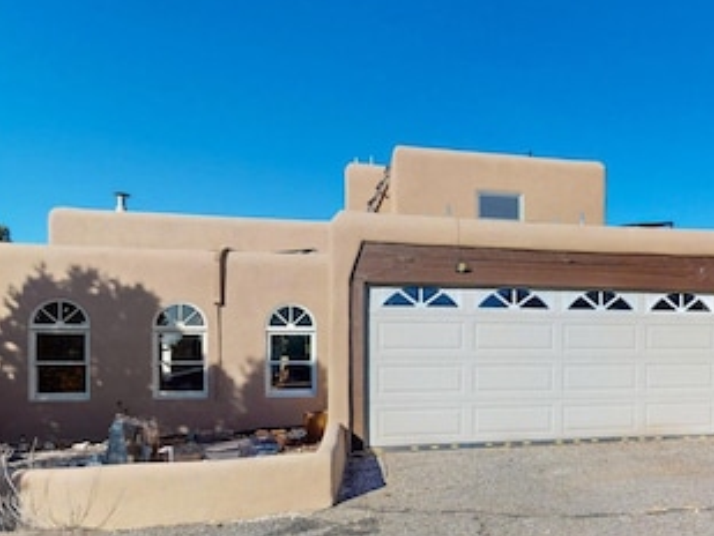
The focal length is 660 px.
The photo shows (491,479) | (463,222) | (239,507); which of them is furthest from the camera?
(463,222)

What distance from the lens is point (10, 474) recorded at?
670 centimetres

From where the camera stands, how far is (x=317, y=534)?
18.8 feet

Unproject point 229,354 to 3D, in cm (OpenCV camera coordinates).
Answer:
(-217, 161, 1256)

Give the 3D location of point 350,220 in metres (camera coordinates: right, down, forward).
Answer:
(-0.02, -0.66, 10.12)

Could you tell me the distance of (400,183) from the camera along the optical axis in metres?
15.0

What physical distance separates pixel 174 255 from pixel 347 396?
15.7 ft

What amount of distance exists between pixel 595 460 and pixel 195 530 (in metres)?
5.24

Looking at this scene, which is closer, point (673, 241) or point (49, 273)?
point (673, 241)

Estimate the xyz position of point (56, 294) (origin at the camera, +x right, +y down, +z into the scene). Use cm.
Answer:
(-496, 56, 1273)

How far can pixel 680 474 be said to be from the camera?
288 inches

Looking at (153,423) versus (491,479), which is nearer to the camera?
(491,479)

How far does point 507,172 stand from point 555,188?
4.05 feet

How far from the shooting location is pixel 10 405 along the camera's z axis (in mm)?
12457

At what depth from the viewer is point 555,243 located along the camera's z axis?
10202 mm

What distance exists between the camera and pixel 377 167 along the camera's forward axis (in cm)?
1883

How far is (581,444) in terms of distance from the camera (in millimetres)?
9631

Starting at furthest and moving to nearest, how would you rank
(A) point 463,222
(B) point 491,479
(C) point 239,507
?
1. (A) point 463,222
2. (B) point 491,479
3. (C) point 239,507

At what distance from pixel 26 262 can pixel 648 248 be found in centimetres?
1053

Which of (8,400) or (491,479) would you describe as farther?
(8,400)

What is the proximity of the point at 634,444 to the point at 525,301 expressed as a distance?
9.35ft

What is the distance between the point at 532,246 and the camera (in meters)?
10.2

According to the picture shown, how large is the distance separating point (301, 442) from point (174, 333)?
3127 millimetres
